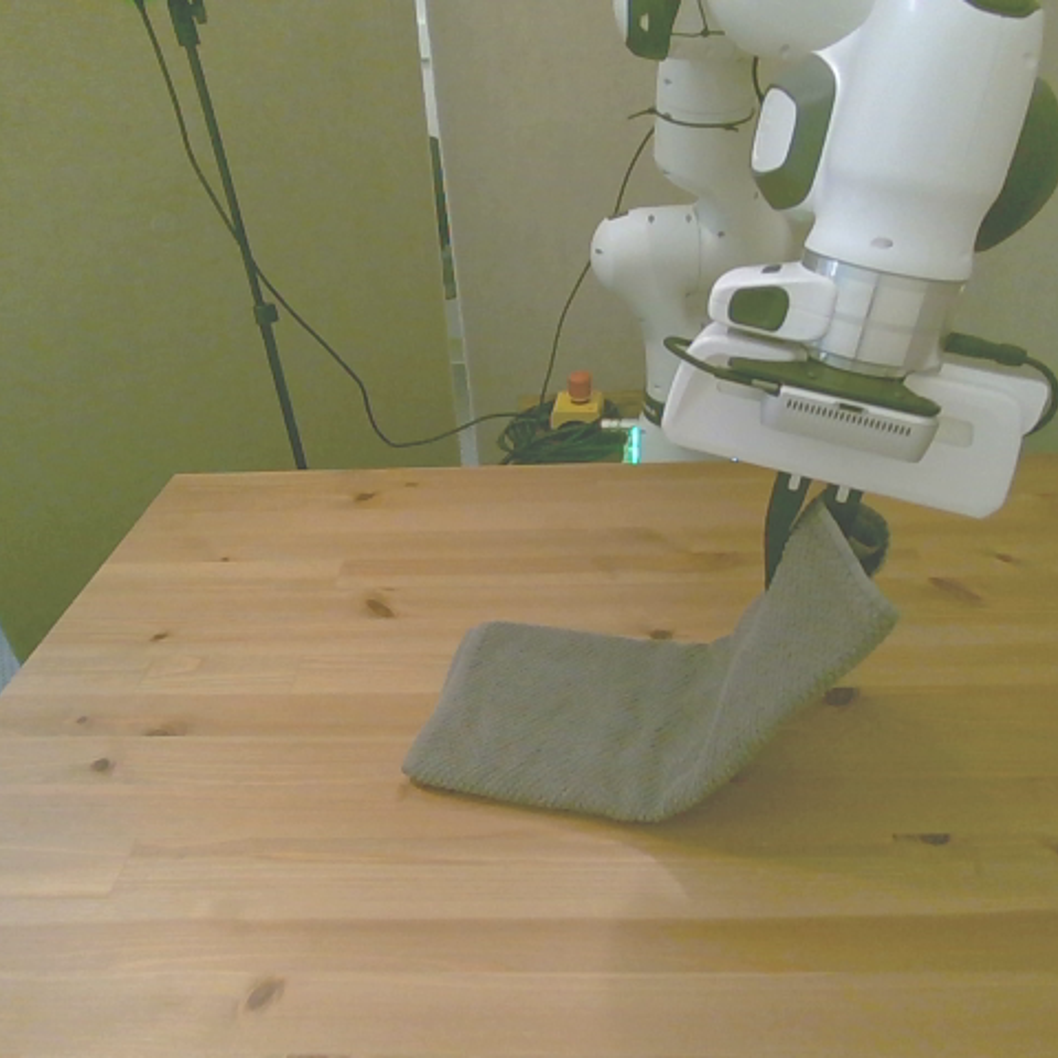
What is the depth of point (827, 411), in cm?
49.4
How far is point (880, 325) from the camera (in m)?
0.440
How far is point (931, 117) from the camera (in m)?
0.397
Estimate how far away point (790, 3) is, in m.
0.613
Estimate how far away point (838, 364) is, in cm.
46.7
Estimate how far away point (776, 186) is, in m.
0.487
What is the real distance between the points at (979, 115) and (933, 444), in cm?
16.6
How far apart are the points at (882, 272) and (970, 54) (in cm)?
9.7
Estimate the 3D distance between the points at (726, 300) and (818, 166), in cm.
8.4
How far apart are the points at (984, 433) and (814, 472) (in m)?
0.091
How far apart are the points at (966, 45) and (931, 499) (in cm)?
22.8
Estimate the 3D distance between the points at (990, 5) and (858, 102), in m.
0.063
